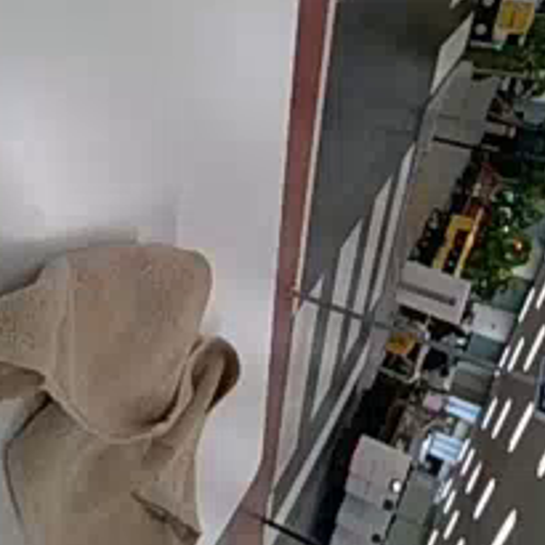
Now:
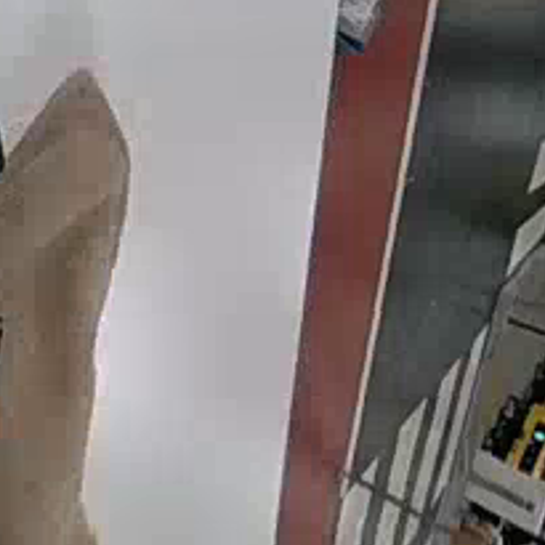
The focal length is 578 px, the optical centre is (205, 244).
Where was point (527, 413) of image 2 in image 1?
[448, 222]
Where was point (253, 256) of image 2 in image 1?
[250, 44]
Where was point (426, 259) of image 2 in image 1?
[358, 82]
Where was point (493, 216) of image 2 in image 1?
[418, 40]
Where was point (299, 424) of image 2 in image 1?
hidden
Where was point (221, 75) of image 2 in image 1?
out of view
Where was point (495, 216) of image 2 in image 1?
[420, 39]
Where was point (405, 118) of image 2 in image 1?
out of view
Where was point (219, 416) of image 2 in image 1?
[227, 211]
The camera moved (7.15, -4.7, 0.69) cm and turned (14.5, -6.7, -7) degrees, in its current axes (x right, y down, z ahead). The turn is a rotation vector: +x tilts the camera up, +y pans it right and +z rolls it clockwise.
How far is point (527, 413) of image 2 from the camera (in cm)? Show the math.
Same point in image 1: (448, 222)
Lens distortion: small
Corrected for the turn = (448, 222) rotated by (-14.5, 6.7, 7) degrees = (533, 411)
Disparity in x = 533 − 527 = 6 px, too small to triangulate
Estimated depth ≈ 789.3 cm
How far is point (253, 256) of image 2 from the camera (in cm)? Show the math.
Same point in image 1: (250, 44)
Lens distortion: small
Corrected for the turn = (250, 44) rotated by (-14.5, 6.7, 7) degrees = (330, 206)
Disparity in x = 330 − 253 = 77 px
Pixels from centre = 330 − 205 = 125 px
Depth = (focal length × move right − pixels from centre × move ahead) ÷ disparity = (578 × 7.15 − 125 × 0.69) ÷ 77 = (4132.7 − 86.25) ÷ 77 = 4046.45 ÷ 77 = 52.6 cm
